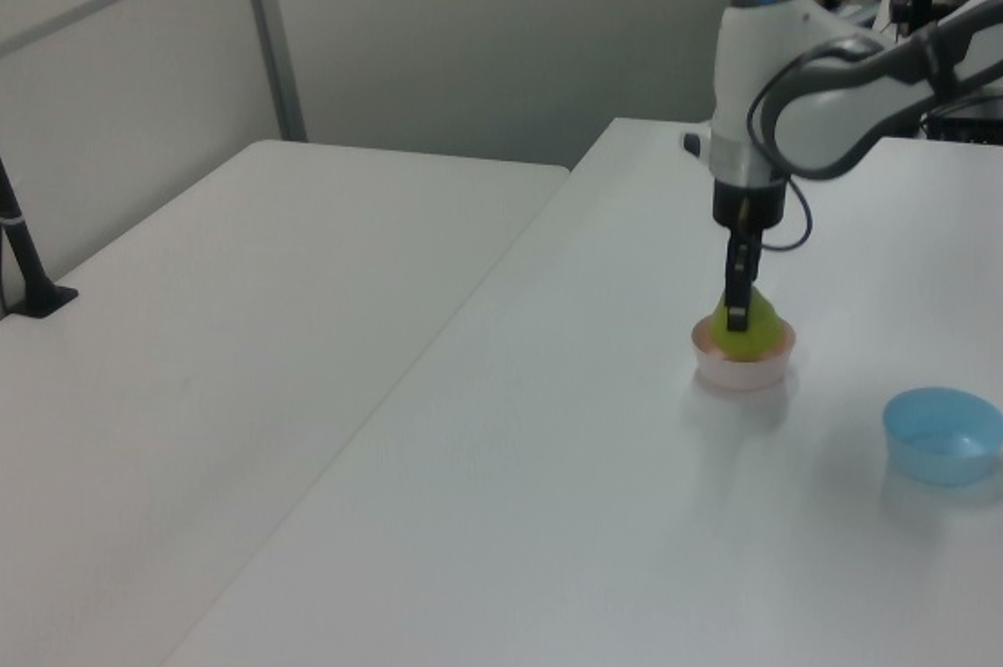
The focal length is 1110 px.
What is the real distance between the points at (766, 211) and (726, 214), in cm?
4.1
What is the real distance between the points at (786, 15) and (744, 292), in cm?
27.9
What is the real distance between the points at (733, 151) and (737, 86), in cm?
6.6
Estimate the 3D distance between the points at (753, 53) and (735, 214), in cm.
16.9
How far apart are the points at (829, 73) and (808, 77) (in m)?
0.018
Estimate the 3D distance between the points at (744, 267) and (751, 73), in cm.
19.6
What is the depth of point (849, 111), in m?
0.933
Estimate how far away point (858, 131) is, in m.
0.940
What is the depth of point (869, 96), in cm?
92.4
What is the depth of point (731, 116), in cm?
107.4
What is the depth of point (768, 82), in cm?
103.7
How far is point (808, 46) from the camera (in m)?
1.023
